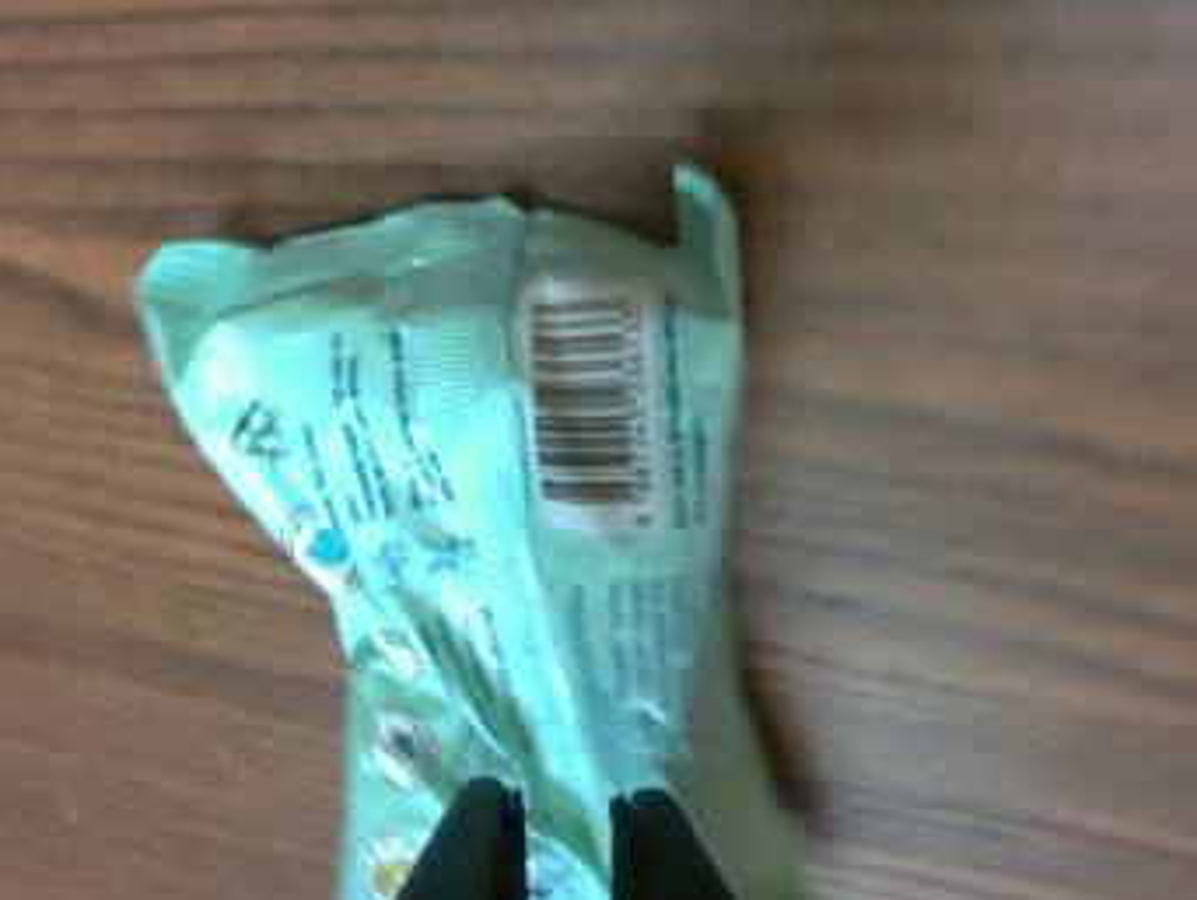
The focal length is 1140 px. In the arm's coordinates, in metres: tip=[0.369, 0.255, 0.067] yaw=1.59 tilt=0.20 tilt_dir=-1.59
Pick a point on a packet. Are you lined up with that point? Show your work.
Packet: pixel (449, 365)
Going straight down, the gripper lands at: (671, 581)
Gap right in the picture ≈ -0.026 m
Gap up in the picture ≈ 0.024 m
Picture right, in the arm's axes = (cos(yaw), sin(yaw)) = (cos(1.59), sin(1.59)) = (-0.019, 1.000)
Picture up, in the arm's axes = (-sin(yaw), cos(yaw)) = (-1.000, -0.019)
Move = gap right · picture right + gap up · picture up = -0.026 · (-0.019, 1.000) + 0.024 · (-1.000, -0.019) = (-0.024, -0.026) m
New position = tip + move = (0.369, 0.255) + (-0.024, -0.026) = (0.345, 0.229) m
Distance to move = √((-0.024)² + (-0.026)²) = 0.035 m
Lined up (within 0.02 m)? 0.035 ≥ 0.02, so no
